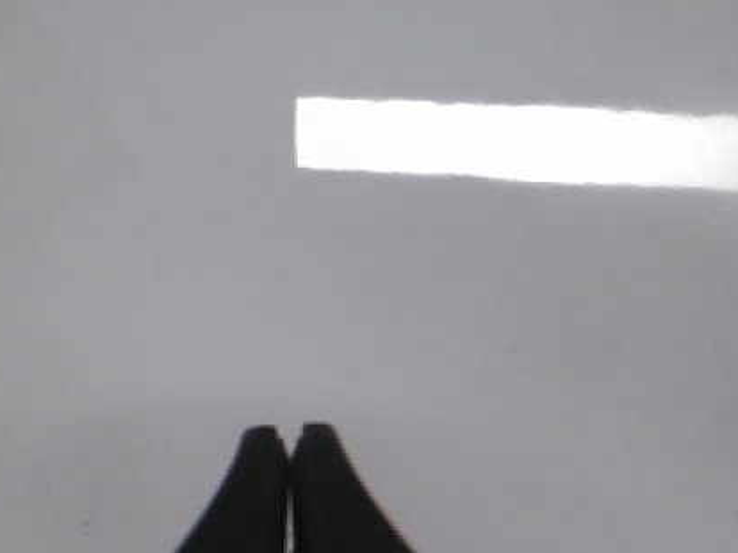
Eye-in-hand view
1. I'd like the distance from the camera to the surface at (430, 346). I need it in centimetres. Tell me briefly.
Seen from the camera, the surface at (430, 346) lies at a depth of 20.0 cm.
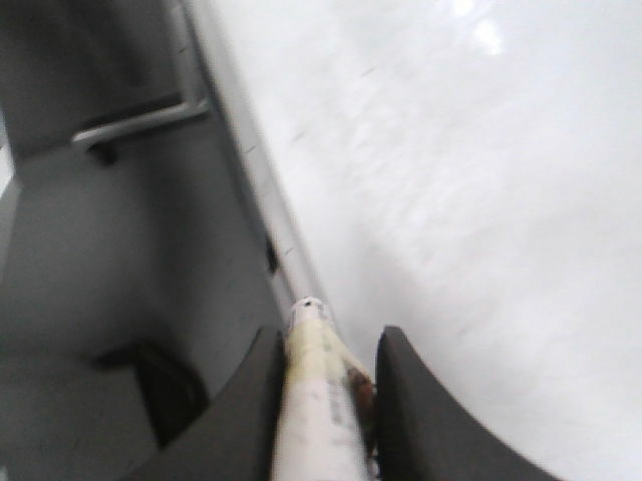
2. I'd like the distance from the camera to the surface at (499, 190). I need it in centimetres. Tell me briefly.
Seen from the camera, the surface at (499, 190) lies at a depth of 23.5 cm.
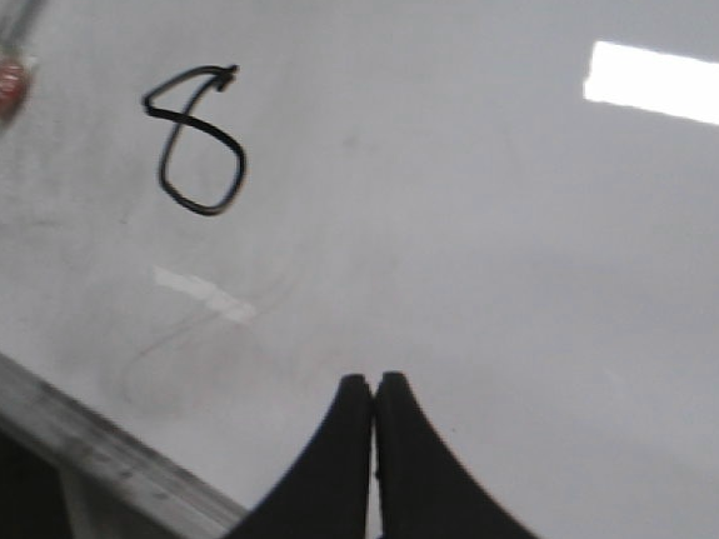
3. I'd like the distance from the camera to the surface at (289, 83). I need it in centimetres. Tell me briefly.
Seen from the camera, the surface at (289, 83) lies at a depth of 24.3 cm.
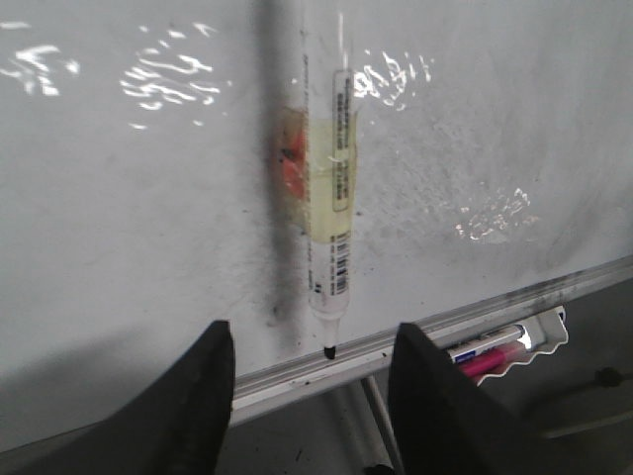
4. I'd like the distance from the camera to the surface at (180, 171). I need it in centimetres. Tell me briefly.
Seen from the camera, the surface at (180, 171) lies at a depth of 15.1 cm.
